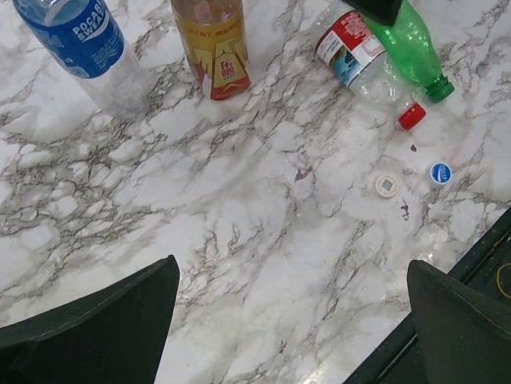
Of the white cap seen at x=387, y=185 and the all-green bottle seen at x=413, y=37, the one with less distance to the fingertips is the white cap.
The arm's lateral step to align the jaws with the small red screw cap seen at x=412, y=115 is 0.129 m to the right.
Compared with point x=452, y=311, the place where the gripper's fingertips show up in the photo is higher.
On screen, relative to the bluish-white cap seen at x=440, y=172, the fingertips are lower.
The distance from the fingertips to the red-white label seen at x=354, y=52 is 0.371 m.
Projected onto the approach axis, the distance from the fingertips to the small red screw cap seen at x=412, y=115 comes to 0.307 m.
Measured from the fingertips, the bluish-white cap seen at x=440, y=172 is 0.375 m away.
